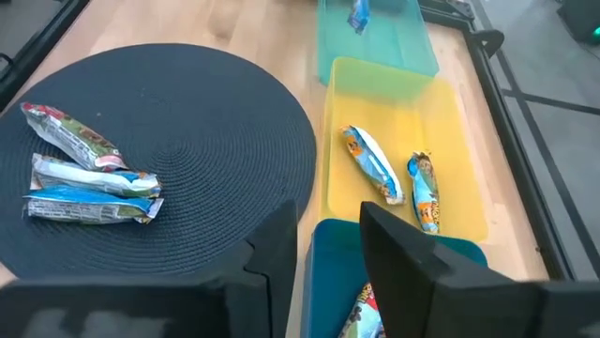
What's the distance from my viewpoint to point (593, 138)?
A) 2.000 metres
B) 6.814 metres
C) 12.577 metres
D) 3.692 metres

A

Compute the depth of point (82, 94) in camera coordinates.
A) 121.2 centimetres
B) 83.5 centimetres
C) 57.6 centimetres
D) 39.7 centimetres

D

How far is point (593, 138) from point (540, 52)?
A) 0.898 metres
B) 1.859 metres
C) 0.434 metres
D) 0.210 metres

A

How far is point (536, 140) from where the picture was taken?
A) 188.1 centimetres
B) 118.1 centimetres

A

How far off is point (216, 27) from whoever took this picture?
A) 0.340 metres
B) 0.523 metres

B

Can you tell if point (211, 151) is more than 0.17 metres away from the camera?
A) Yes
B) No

A

